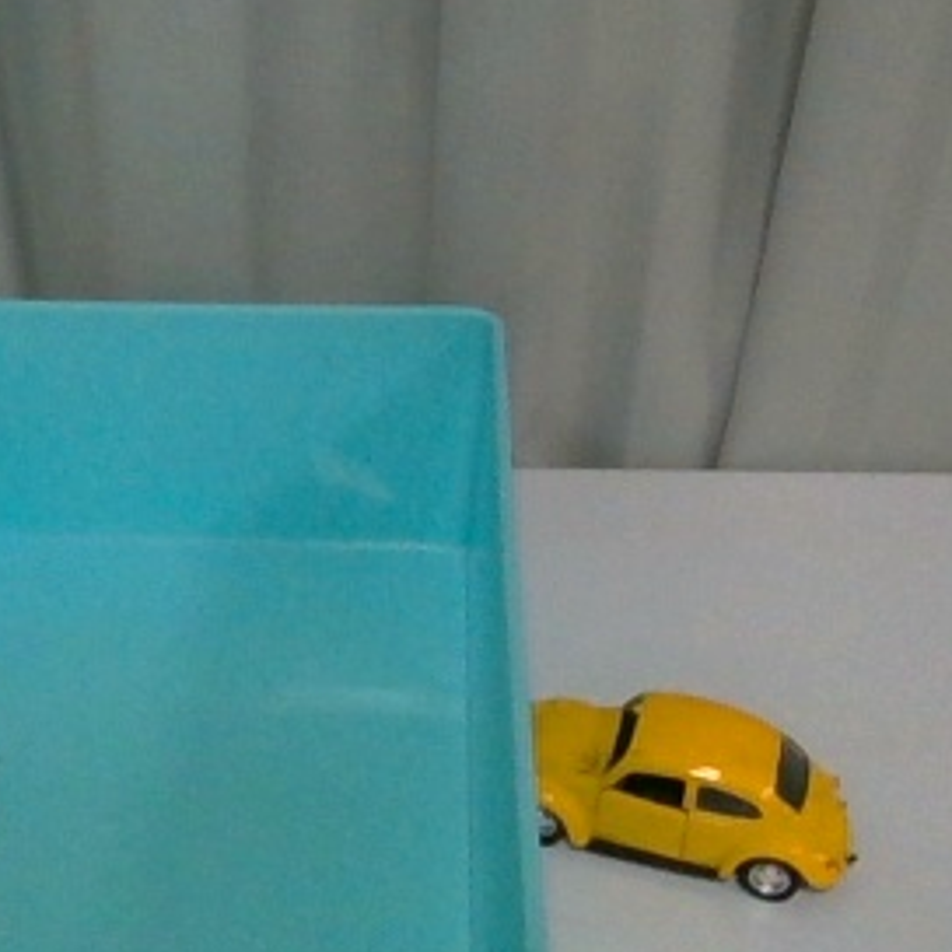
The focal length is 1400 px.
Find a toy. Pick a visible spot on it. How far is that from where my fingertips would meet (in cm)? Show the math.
Where the fingertips would meet: pixel (520, 728), depth ≈ 10.2 cm
Toy: pixel (691, 789), depth ≈ 39.9 cm
Forward = object depth − fingertip depth = 39.9 − 10.2 = 29.7 cm
Right of the fingertips ≈ 7.5 cm
Down from the fingertips ≈ 8.0 cm
Total distance = √(forward² + right² + down²) = √(29.7² + 7.5² + 8.0²) = 31.7 cm
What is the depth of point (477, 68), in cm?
50.3
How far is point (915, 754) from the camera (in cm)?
46.5
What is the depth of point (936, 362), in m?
0.570
